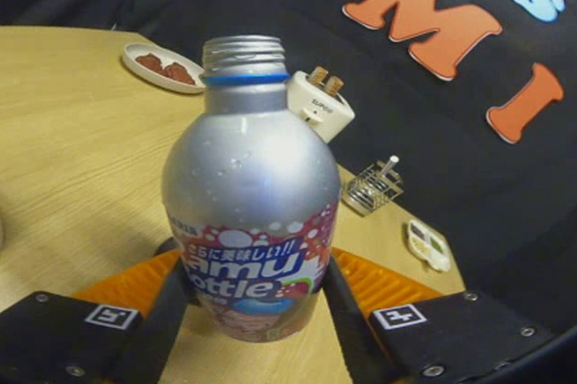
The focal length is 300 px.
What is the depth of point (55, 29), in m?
0.48
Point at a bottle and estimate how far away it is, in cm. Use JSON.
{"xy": [249, 192], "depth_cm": 8.5}
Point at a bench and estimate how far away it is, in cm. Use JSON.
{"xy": [57, 109], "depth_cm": 32.0}
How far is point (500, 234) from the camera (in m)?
0.64
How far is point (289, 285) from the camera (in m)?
0.10
